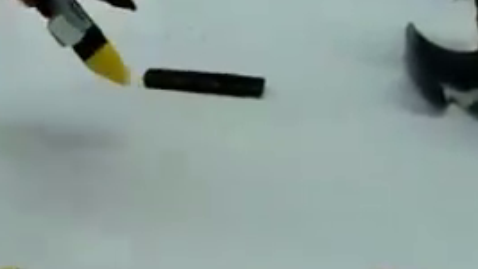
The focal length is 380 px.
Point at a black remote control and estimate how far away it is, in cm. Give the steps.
Location: (170, 81)
Edge pixels: (143, 77), (263, 87)
Size in the image = sqrt((263 - 143)^2 + (87 - 77)^2) = 120 px
True size ≈ 14.7 cm
Depth = focal length * true size / size in the image = 380 * 14.7 / 120 = 46.5 cm
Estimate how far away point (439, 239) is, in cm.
23.8
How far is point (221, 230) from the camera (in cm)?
27.2
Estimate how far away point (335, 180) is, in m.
0.31
